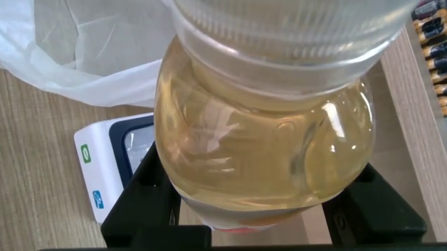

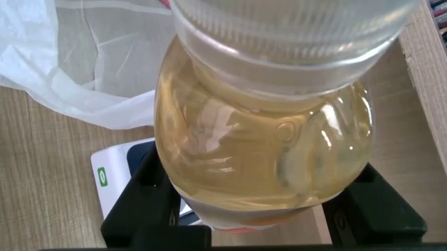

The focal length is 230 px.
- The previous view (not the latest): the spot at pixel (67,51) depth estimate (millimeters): 255
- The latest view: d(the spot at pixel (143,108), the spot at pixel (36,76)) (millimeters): 74
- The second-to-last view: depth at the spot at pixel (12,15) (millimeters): 145
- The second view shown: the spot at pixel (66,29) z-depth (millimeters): 249
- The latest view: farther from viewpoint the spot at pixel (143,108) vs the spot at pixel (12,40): spot at pixel (143,108)
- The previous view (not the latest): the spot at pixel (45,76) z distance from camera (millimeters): 168
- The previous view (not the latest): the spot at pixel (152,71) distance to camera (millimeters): 220
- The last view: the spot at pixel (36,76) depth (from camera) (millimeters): 151
